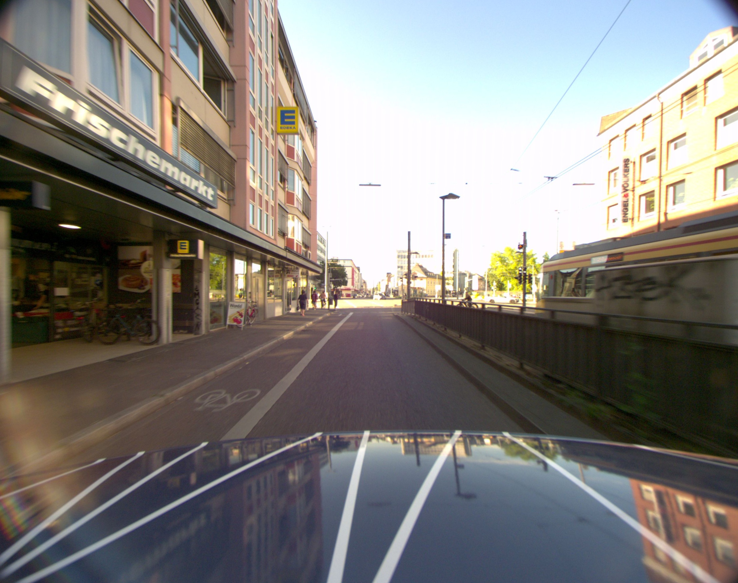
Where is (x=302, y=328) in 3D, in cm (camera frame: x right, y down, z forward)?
(-297, 165, 1185)

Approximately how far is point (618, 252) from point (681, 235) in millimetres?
1797

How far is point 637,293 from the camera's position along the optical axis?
2.40m

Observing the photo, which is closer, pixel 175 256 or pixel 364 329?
pixel 175 256

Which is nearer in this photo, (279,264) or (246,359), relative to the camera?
(246,359)

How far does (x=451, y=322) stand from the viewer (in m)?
7.49

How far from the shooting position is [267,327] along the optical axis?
1207 cm

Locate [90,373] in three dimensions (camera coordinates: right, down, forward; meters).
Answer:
(-5.27, 1.56, 5.04)

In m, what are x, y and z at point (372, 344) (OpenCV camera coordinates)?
(0.10, 1.69, 8.59)

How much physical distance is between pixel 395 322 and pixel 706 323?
43.2 feet

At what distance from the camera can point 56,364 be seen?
18.5ft

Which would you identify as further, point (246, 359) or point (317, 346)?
point (317, 346)

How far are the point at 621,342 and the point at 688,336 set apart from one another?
0.38 meters

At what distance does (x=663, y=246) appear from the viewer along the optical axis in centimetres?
759

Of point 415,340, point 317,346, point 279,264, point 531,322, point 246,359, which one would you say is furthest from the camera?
point 279,264

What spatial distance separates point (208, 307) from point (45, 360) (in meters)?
3.73

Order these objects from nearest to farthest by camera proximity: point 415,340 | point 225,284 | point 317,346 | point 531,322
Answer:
point 531,322, point 317,346, point 415,340, point 225,284

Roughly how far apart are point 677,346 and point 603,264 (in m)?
9.36

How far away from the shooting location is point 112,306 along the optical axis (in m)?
8.08

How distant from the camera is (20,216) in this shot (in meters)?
3.50

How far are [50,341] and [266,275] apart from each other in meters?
7.71

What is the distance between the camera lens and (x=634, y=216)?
2300 centimetres

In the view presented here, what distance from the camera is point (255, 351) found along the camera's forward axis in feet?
24.5
